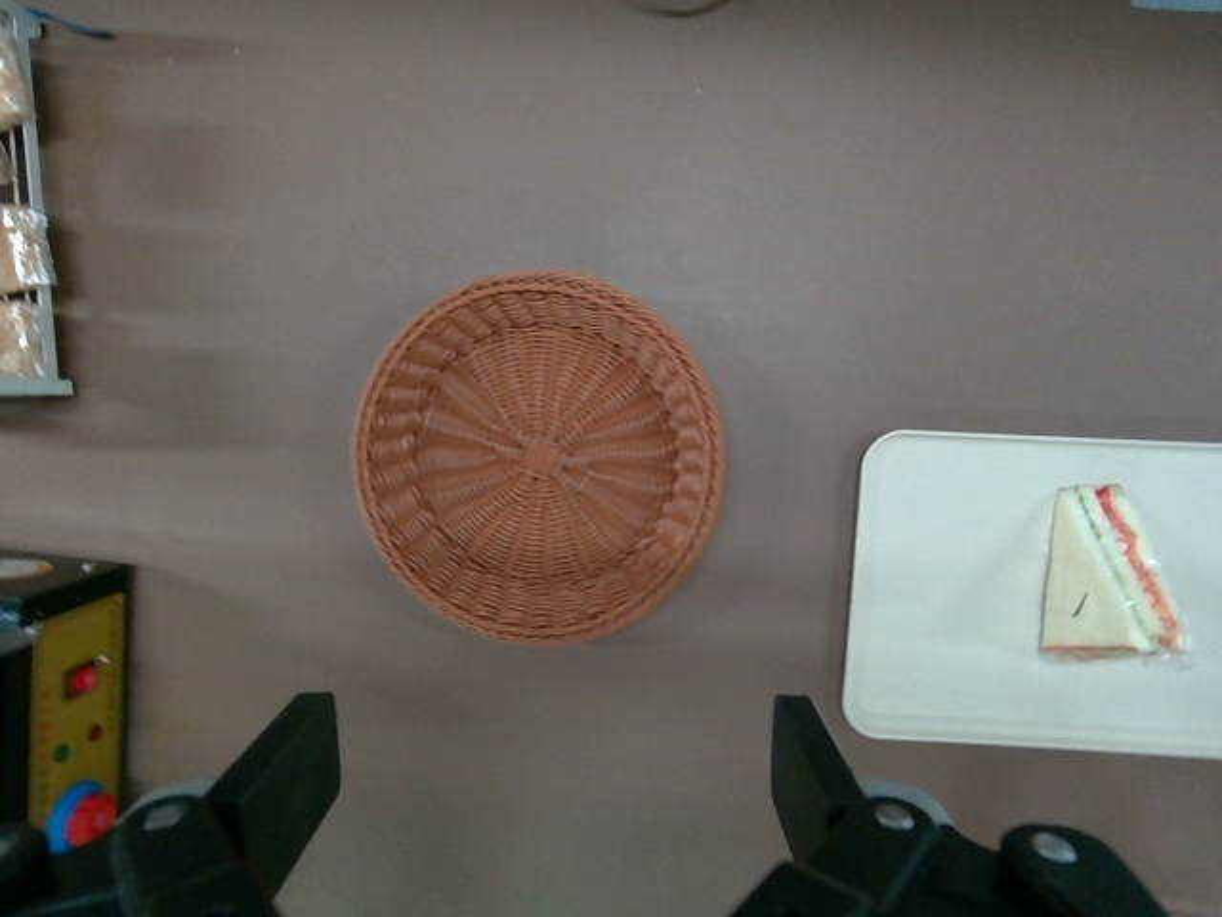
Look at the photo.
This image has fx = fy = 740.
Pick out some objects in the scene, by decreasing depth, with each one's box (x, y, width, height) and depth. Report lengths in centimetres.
- brown wicker basket: [355, 273, 369, 369]; 61.8 cm
- white tray: [844, 430, 378, 328]; 61.8 cm
- yellow black control box: [0, 548, 132, 304]; 58.1 cm

